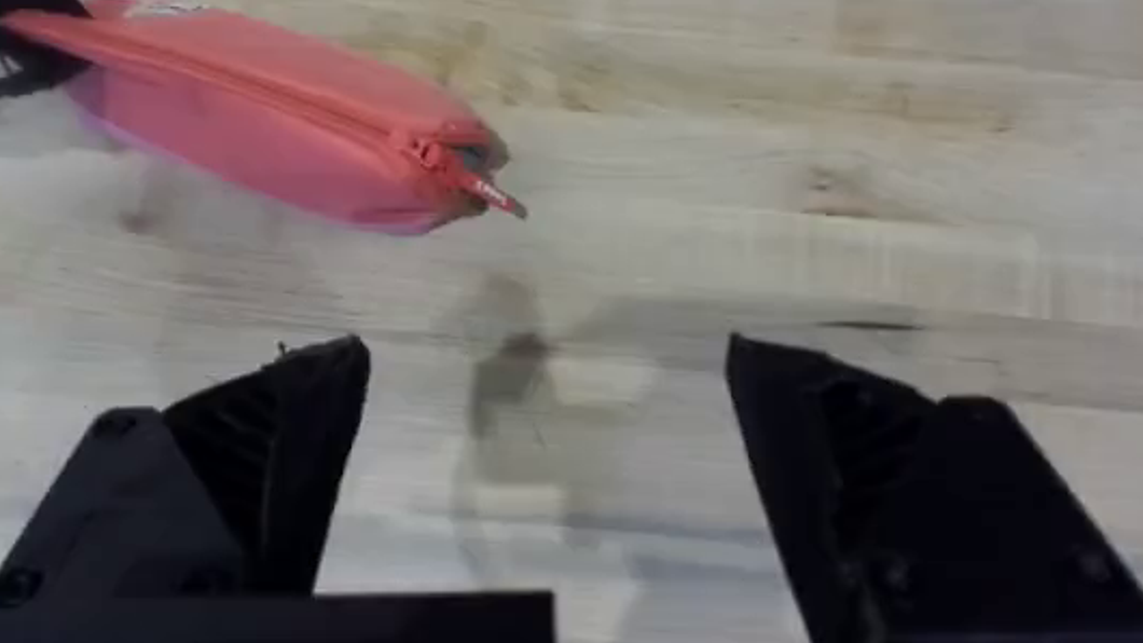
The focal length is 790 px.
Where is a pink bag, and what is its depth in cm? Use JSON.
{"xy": [309, 124], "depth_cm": 35.0}
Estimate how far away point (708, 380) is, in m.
0.43
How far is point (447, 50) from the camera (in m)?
0.44
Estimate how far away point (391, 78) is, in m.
0.38
